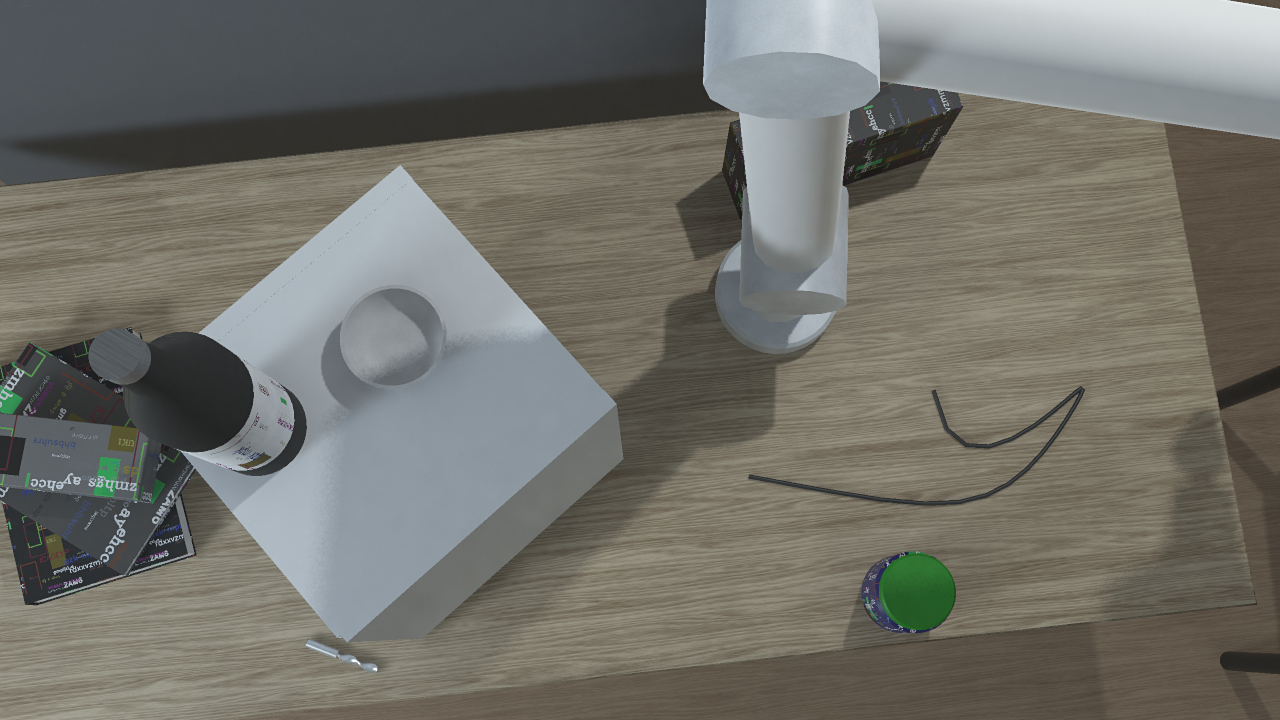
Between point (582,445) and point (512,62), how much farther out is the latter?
about 1.2ft

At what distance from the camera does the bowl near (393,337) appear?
about 3.6ft

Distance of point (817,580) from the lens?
about 4.7ft

